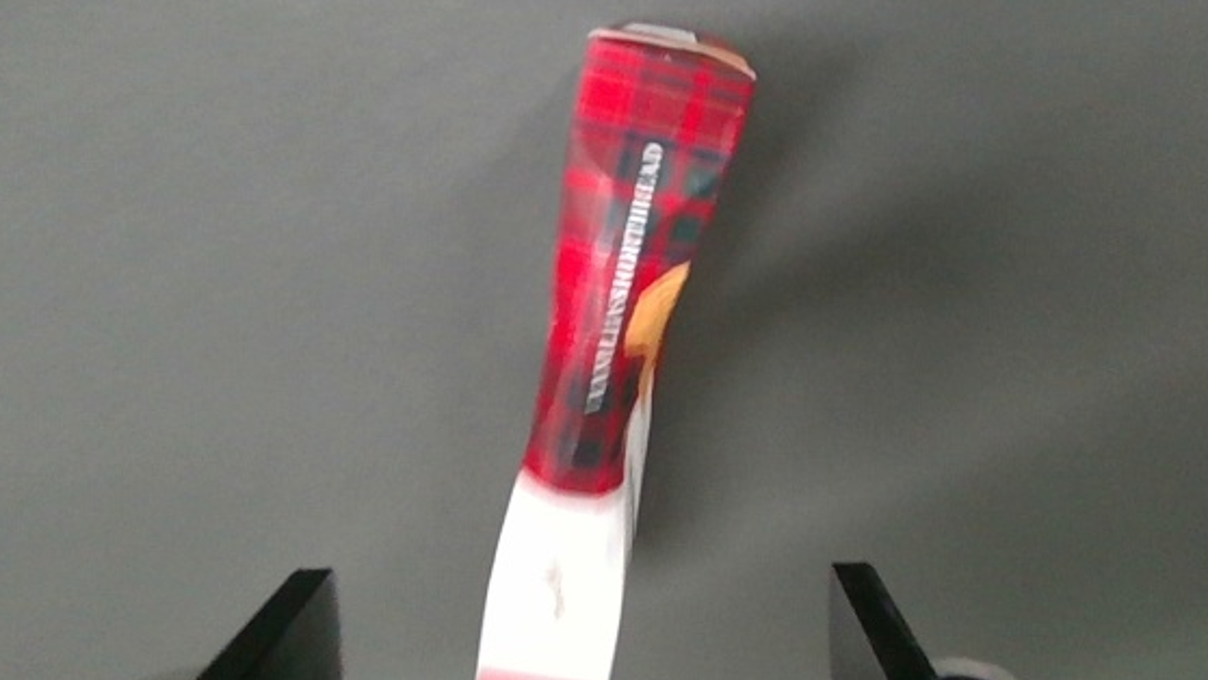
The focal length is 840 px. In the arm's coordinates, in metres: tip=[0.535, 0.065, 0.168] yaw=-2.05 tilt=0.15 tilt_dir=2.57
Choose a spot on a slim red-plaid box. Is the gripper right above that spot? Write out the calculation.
Slim red-plaid box: at (631, 312)
Spot straight below the gripper: (598, 405)
Offset right in the picture ≈ 0.009 m
Offset up in the picture ≈ 0.027 m
Picture right, in the arm's axes = (cos(yaw), sin(yaw)) = (cos(-2.05), sin(-2.05)) = (-0.461, -0.887)
Picture up, in the arm's axes = (-sin(yaw), cos(yaw)) = (0.887, -0.461)
Move = offset right × picture right + offset up × picture up = 0.009 × (-0.461, -0.887) + 0.027 × (0.887, -0.461) = (0.020, -0.020) m
New position = tip + move = (0.535, 0.065) + (0.020, -0.020) = (0.555, 0.045) m
Distance to move = √(0.020² + (-0.020)²) = 0.028 m
Lined up (within 0.02 m)? 0.028 ≥ 0.02, so no
